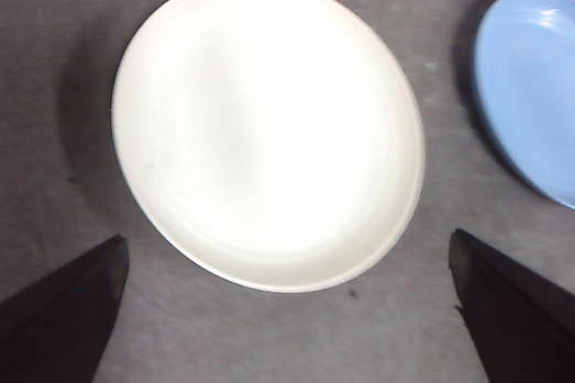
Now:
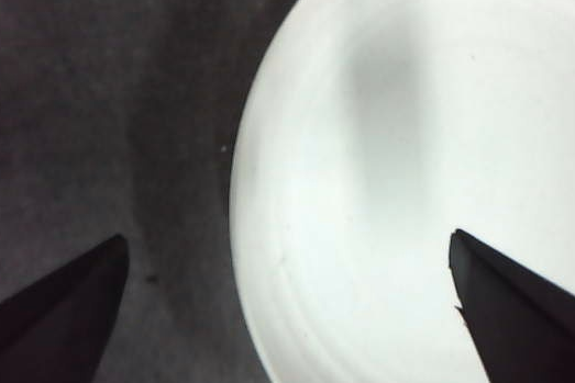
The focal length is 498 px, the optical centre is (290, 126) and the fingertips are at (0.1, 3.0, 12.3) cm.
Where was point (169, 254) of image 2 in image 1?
[82, 166]
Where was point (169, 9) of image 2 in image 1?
[77, 39]
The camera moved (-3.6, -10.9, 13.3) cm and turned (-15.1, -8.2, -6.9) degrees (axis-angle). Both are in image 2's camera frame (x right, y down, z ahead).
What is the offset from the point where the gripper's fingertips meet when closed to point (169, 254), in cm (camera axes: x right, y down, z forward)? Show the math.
Match in image 1: (82, 166)
Lens distortion: small
With the camera's turn undone = (82, 166) rotated by (15.1, 8.2, 6.9) degrees = (163, 14)
Parallax in y = 14 - 254 = -240 px
Pixels from centre = 14 - 126 = -112 px
Depth = (focal length * move down - pixels from centre * move ahead) / parallax = (498 * (-10.9) - (-112) * 13.3) / (-240) = (-5428.2 - (-1489.6)) / (-240) = -3938.6 / (-240) = 16.4 cm
Right of the camera = (x - centre x) * depth / focal length = (169 - 290) * 16.4 / 498 = -4.0 cm
Down from the camera = (y - centre y) * depth / focal length = (254 - 126) * 16.4 / 498 = 4.2 cm
Offset = (right, down, depth) - fingertips = (-4.0, 4.2, 16.4) - (0.1, 3.0, 12.3) = (-4.1, 1.2, 4.1) cm
Is that point where the fingertips would close? no
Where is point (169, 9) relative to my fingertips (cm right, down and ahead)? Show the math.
Match in image 1: (77, 39)
Lens distortion: small
With the camera's turn undone = (77, 39) rotated by (15.1, 8.2, 6.9) degrees = (162, -121)
Parallax in y = -121 - 9 = -130 px
Pixels from centre = -121 - 126 = -247 px
Depth = (focal length * move down - pixels from centre * move ahead) / parallax = (498 * (-10.9) - (-247) * 13.3) / (-130) = (-5428.2 - (-3285.1)) / (-130) = -2143.1 / (-130) = 16.5 cm
Right of the camera = (x - centre x) * depth / focal length = (169 - 290) * 16.5 / 498 = -4.0 cm
Down from the camera = (y - centre y) * depth / focal length = (9 - 126) * 16.5 / 498 = -3.9 cm
Offset = (right, down, depth) - fingertips = (-4.0, -3.9, 16.5) - (0.1, 3.0, 12.3) = (-4.1, -6.9, 4.2) cm
Is that point where the fingertips would close? no
